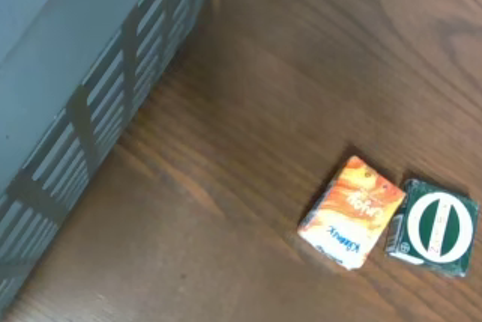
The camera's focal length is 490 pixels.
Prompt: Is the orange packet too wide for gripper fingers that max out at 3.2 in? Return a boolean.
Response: False

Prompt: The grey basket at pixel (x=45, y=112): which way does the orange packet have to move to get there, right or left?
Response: left

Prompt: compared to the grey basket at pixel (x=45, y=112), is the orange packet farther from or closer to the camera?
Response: farther

